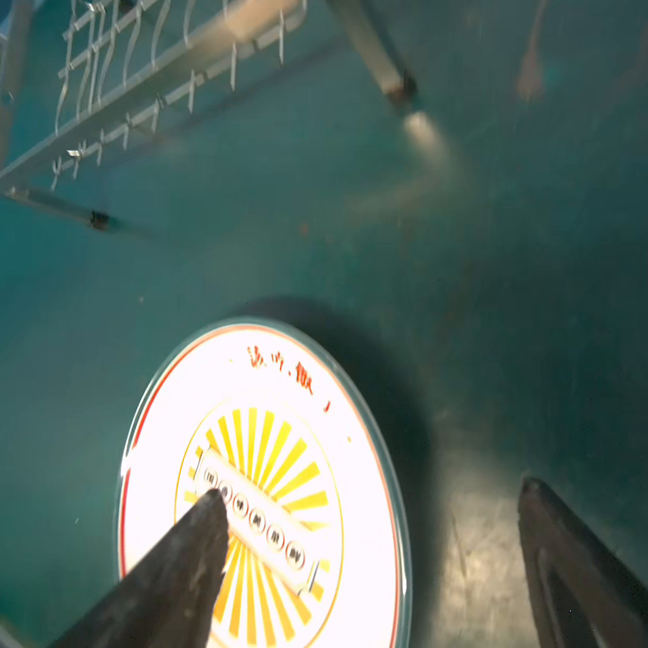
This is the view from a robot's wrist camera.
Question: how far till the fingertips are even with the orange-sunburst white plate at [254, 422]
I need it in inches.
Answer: Approx. 3.9 in

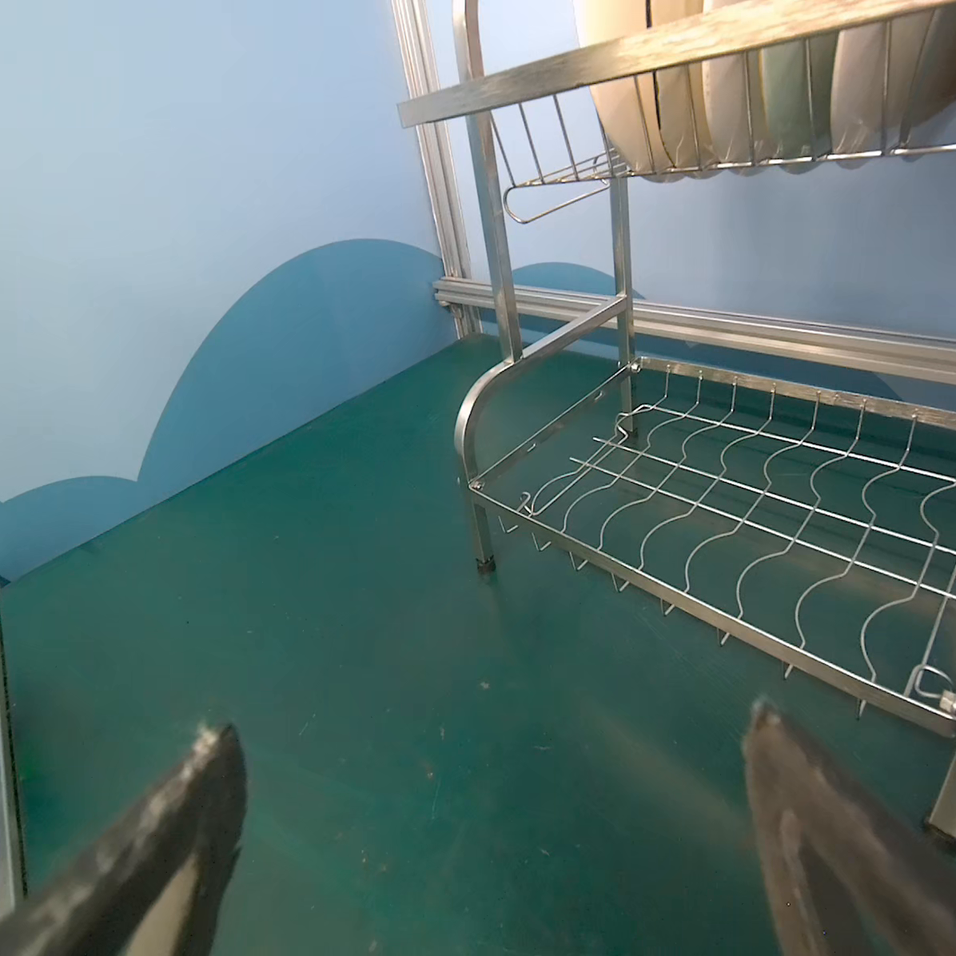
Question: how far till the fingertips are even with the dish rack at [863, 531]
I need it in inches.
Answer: Approx. 11.5 in

